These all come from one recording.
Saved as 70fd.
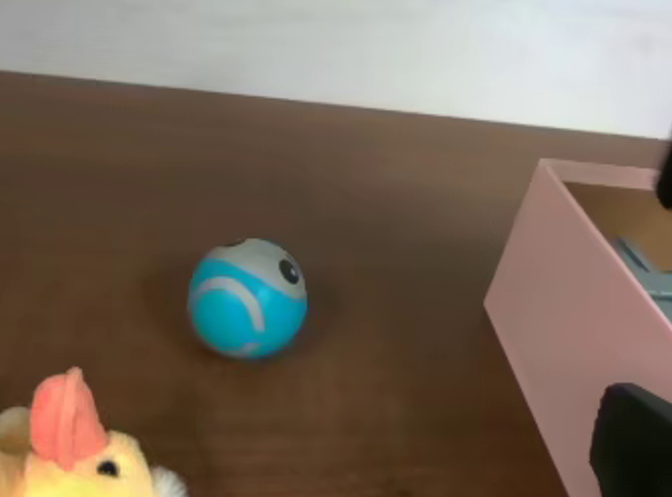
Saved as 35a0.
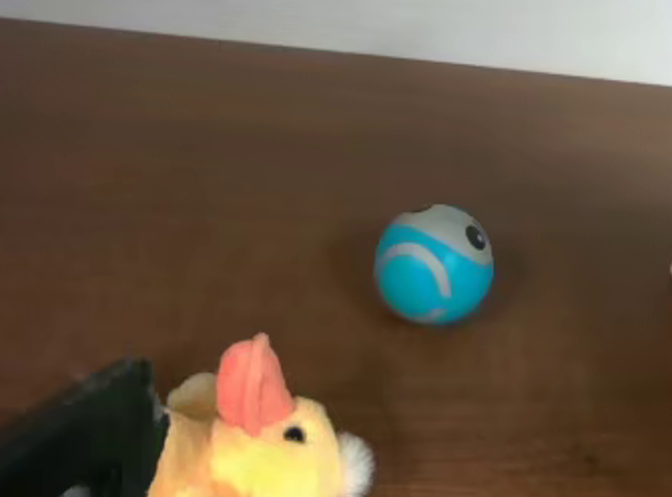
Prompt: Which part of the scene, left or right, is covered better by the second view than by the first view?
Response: Left.

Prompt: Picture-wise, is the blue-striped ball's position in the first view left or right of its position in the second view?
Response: Left.

